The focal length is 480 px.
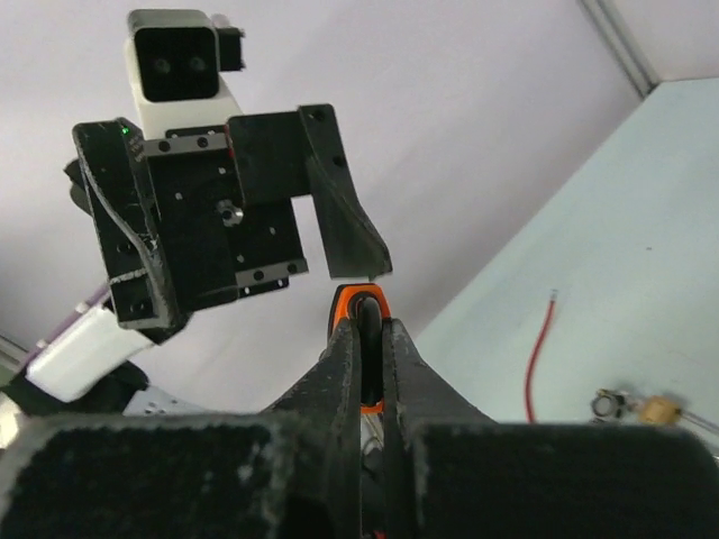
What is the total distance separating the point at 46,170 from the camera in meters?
0.696

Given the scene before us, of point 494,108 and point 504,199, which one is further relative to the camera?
point 504,199

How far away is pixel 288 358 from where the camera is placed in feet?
2.820

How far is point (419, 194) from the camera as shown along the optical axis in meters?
0.818

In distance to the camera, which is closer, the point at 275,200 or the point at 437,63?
the point at 275,200

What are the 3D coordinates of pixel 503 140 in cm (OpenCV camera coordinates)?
(24.8, -22.1, 82.0)

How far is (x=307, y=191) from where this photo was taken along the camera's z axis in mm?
277

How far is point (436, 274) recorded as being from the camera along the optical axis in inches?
34.17

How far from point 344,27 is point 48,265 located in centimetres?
56.6

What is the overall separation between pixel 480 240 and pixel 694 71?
0.420m

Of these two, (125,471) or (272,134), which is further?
(272,134)

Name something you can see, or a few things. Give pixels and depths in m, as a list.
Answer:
- padlock [661,411]: 0.416 m

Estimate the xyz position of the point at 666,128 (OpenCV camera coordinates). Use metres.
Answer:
(0.453, -0.208, 0.690)

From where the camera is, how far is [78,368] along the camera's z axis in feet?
1.500

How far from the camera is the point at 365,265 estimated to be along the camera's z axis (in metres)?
0.224

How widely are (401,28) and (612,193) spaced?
400 millimetres

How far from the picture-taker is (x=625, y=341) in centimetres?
50.7

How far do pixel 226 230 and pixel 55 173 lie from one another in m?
0.575
